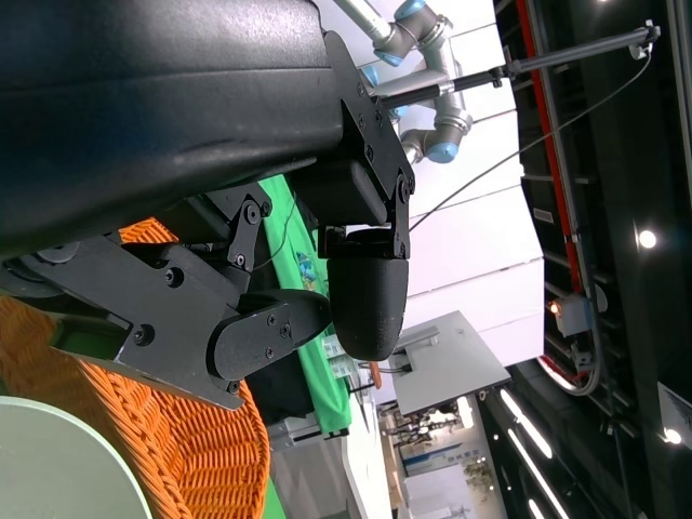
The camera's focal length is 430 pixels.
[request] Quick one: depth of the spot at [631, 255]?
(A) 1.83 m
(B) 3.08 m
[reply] (B)
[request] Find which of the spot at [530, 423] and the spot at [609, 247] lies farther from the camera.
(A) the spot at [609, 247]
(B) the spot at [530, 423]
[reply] (B)
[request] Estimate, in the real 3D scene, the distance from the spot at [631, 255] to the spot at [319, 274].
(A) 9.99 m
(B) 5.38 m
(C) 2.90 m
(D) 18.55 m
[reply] (C)
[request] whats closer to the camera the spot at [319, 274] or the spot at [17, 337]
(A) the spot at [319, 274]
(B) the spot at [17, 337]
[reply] (B)
